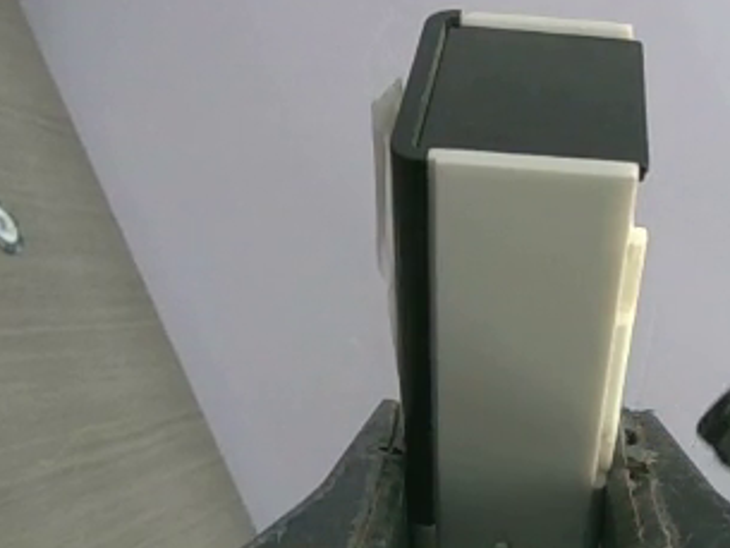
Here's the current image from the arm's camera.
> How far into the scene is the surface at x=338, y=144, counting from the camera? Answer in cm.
Roughly 90.6cm.
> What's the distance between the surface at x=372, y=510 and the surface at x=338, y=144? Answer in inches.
Roughly 32.2in.
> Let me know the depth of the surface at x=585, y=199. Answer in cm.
Roughly 8.7cm.
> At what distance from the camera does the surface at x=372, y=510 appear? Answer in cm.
Roughly 10.0cm.
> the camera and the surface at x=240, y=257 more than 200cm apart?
Nope.
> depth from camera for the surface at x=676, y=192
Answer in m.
Roughly 0.836m.
